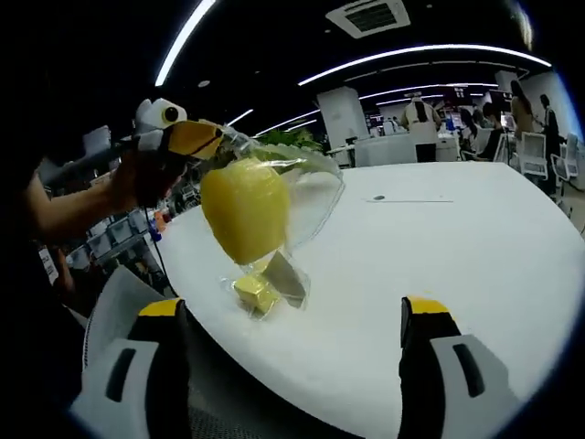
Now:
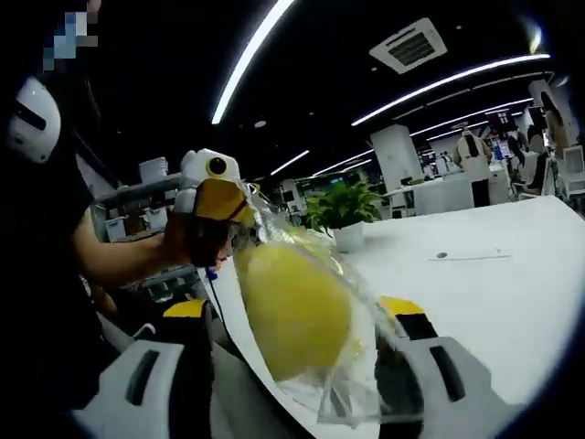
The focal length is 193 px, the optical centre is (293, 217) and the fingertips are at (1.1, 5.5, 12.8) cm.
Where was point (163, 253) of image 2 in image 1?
[111, 196]
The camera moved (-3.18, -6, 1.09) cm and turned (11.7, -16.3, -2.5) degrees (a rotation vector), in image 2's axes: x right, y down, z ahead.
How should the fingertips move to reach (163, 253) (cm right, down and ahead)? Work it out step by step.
Same point in image 1: (111, 196)
Lens distortion: too large to triangulate
Depth by eye ≈ 22.5 cm
Right of the camera ≈ -18.5 cm
Down from the camera ≈ 5.1 cm
From the fingertips = (right, down, depth) - fingertips = (-18.5, 5.1, 22.5) - (1.1, 5.5, 12.8) = (-19.6, -0.4, 9.7) cm
Is that point where the fingertips would close? no
